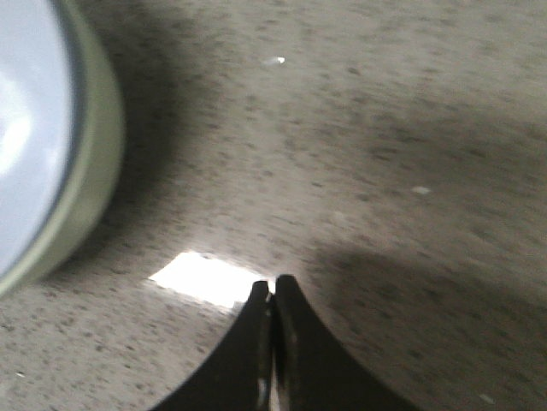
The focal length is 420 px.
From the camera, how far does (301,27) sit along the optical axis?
17.4 cm

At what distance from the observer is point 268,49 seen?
176mm

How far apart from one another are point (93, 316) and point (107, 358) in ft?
0.060

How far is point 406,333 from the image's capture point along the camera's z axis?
154 mm

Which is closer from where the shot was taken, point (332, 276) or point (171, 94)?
point (332, 276)

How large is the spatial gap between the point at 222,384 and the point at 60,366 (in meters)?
0.145

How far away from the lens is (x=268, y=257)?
0.548 feet

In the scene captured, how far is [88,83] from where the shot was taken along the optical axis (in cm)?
12.5

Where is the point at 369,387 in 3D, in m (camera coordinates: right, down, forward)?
(0.015, 0.029, 0.065)

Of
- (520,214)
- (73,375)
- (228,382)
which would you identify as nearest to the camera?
(228,382)

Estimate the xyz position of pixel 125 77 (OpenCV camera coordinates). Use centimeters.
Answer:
(-6.4, -5.2, 18.7)

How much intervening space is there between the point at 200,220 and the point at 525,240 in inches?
4.78

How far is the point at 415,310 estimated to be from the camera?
15.4 centimetres

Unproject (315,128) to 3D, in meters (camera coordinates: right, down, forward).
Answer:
(0.018, -0.027, 0.168)

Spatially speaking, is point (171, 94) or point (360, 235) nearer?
point (360, 235)

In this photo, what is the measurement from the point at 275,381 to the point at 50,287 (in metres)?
0.121

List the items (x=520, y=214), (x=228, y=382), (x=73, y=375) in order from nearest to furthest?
(x=228, y=382), (x=520, y=214), (x=73, y=375)

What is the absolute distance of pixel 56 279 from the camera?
0.184 meters

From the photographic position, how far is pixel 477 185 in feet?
0.507

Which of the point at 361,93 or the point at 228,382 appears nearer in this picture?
the point at 228,382

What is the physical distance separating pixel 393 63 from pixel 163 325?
0.139m

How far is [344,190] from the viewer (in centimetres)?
16.4

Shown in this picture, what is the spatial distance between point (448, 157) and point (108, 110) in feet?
0.397
